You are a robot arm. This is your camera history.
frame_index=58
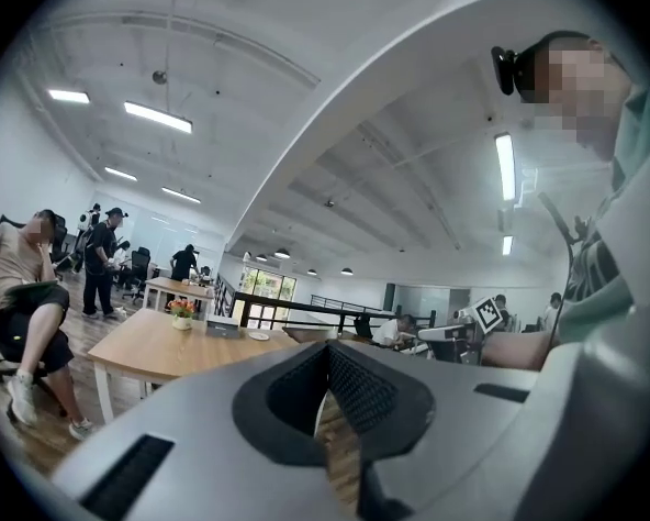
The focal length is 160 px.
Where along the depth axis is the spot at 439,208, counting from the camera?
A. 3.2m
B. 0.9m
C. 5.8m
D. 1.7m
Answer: A
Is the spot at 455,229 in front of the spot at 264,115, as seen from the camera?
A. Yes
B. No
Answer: B
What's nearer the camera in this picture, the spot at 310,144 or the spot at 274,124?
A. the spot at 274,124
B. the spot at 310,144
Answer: B
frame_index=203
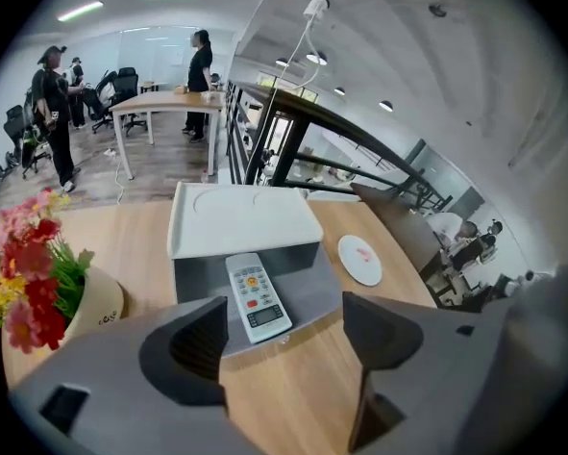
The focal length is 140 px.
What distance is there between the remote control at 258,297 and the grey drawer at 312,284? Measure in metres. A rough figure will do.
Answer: 0.1m.
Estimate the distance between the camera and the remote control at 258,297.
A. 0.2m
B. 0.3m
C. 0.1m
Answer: A
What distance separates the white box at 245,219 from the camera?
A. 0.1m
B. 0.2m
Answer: B
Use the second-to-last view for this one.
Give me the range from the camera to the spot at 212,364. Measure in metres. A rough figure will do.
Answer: 0.6m.
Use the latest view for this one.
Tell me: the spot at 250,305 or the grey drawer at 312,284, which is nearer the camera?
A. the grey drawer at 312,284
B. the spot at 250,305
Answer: B
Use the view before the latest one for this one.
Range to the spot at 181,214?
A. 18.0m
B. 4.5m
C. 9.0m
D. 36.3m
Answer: B
